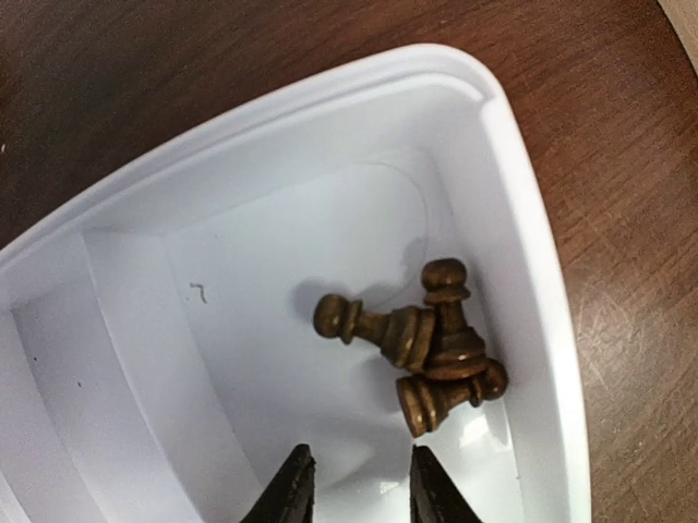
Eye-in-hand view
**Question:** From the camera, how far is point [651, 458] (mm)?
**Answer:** Somewhere near 99 mm.

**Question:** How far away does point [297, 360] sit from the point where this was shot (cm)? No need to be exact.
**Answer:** Its depth is about 9 cm.

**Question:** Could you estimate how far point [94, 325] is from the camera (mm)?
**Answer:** It's 95 mm away.

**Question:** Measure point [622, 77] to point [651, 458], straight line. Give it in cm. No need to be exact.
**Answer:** Approximately 14 cm.

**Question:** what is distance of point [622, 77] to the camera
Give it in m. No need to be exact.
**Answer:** That's 0.09 m.

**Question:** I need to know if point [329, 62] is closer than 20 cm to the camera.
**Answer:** Yep.

